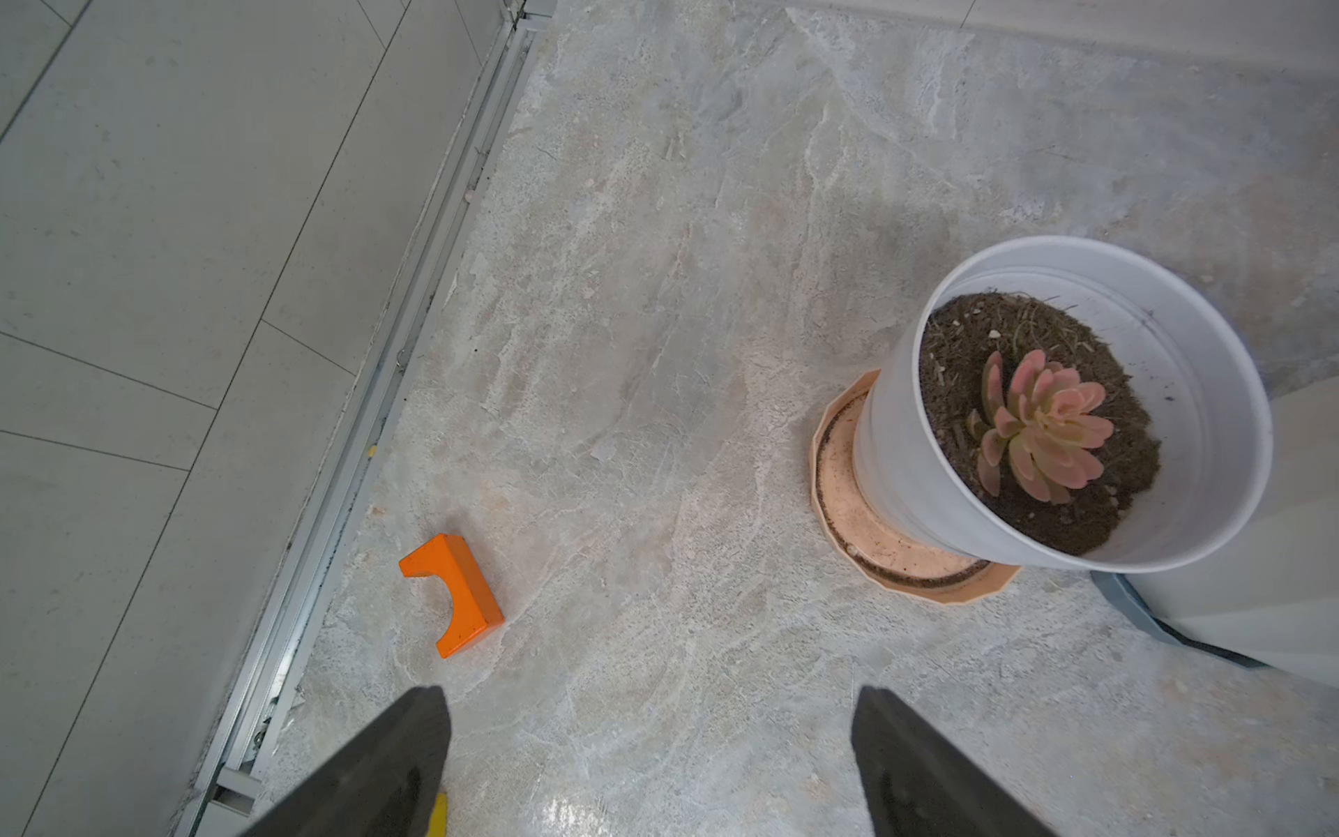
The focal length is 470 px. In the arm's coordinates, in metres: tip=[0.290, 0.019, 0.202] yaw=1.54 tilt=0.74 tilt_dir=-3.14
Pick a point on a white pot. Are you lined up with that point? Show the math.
White pot: at (1178, 350)
Where the gripper would land, going straight down: (663, 620)
Offset right in the image ≈ 0.223 m
Offset up in the image ≈ 0.109 m
Image right, in the arm's axes = (cos(yaw), sin(yaw)) = (cos(1.54), sin(1.54)) = (0.031, 1.000)
Image up, in the arm's axes = (-sin(yaw), cos(yaw)) = (-1.000, 0.031)
Move = offset right × image right + offset up × image up = 0.223 × (0.031, 1.000) + 0.109 × (-1.000, 0.031) = (-0.102, 0.226) m
Target = tip + move = (0.290, 0.019) + (-0.102, 0.226) = (0.188, 0.245) m
Distance to move = √((-0.102)² + 0.226²) = 0.248 m
Lined up (within 0.02 m)? 0.248 ≥ 0.02, so no
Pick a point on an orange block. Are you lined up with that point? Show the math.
Orange block: at (443, 559)
Where the gripper would land, going straight down: (663, 620)
Offset right in the image ≈ -0.124 m
Offset up in the image ≈ 0.034 m
Image right, in the arm's axes = (cos(yaw), sin(yaw)) = (cos(1.54), sin(1.54)) = (0.031, 1.000)
Image up, in the arm's axes = (-sin(yaw), cos(yaw)) = (-1.000, 0.031)
Move = offset right × image right + offset up × image up = -0.124 × (0.031, 1.000) + 0.034 × (-1.000, 0.031) = (-0.038, -0.123) m
Target = tip + move = (0.290, 0.019) + (-0.038, -0.123) = (0.252, -0.104) m
Distance to move = √((-0.038)² + (-0.123)²) = 0.129 m
Lined up (within 0.02 m)? 0.129 ≥ 0.02, so no
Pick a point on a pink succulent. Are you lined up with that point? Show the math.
Pink succulent: at (1043, 425)
Where the gripper would land, going straight down: (663, 620)
Offset right in the image ≈ 0.165 m
Offset up in the image ≈ 0.080 m
Image right, in the arm's axes = (cos(yaw), sin(yaw)) = (cos(1.54), sin(1.54)) = (0.031, 1.000)
Image up, in the arm's axes = (-sin(yaw), cos(yaw)) = (-1.000, 0.031)
Move = offset right × image right + offset up × image up = 0.165 × (0.031, 1.000) + 0.080 × (-1.000, 0.031) = (-0.075, 0.167) m
Target = tip + move = (0.290, 0.019) + (-0.075, 0.167) = (0.215, 0.186) m
Distance to move = √((-0.075)² + 0.167²) = 0.183 m
Lined up (within 0.02 m)? 0.183 ≥ 0.02, so no
